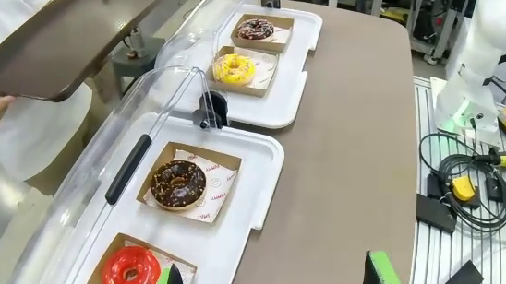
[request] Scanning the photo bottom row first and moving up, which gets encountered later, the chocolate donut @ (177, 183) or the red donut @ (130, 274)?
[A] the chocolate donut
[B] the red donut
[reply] A
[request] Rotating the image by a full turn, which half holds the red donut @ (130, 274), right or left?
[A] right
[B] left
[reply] B
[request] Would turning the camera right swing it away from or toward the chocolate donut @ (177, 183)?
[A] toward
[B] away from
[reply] B
